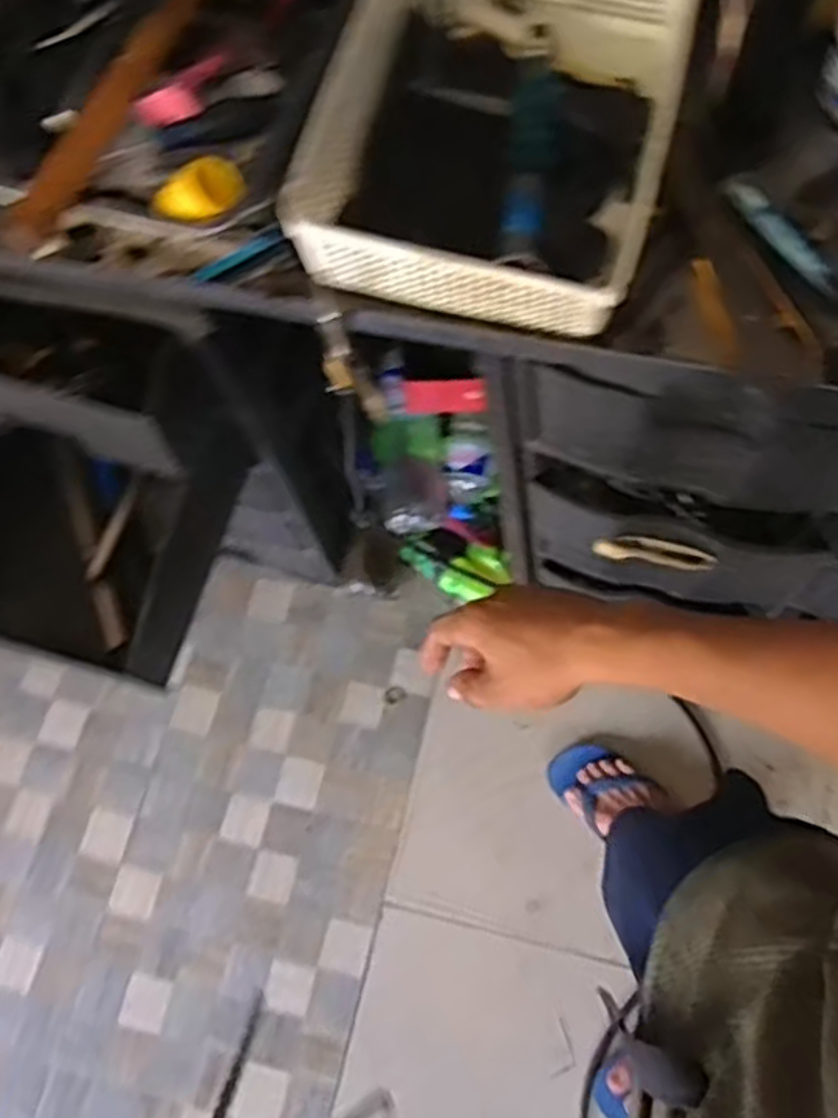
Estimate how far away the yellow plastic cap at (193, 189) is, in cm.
63.8
